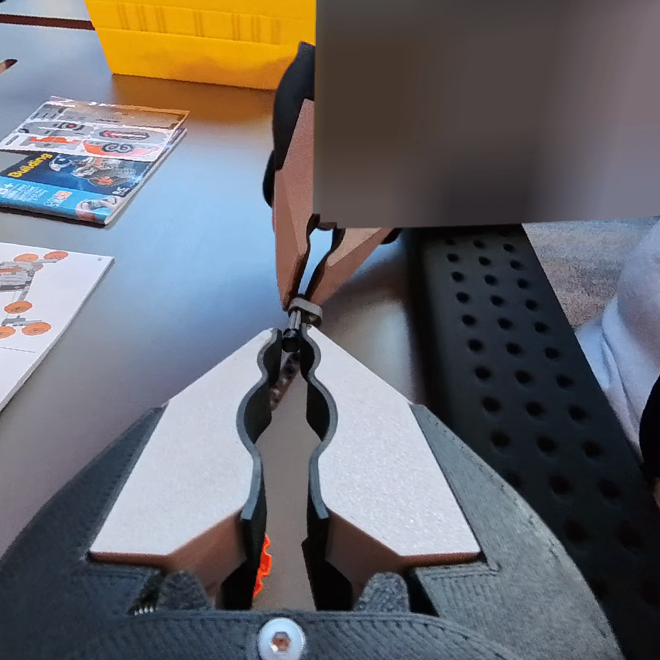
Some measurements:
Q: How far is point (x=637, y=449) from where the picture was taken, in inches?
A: Seen from the camera, point (x=637, y=449) lies at a depth of 8.7 inches.
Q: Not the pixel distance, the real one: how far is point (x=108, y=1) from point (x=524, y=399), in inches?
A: A string stretched from point (x=108, y=1) to point (x=524, y=399) would measure 24.2 inches.
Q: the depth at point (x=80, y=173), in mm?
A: In camera coordinates, point (x=80, y=173) has a depth of 372 millimeters.
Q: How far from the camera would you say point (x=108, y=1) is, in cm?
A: From the viewpoint of this photo, point (x=108, y=1) is 48.3 centimeters away.
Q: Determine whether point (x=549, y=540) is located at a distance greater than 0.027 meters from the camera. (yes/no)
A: yes
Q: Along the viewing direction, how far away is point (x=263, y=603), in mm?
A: From the lens, point (x=263, y=603) is about 162 millimeters away.
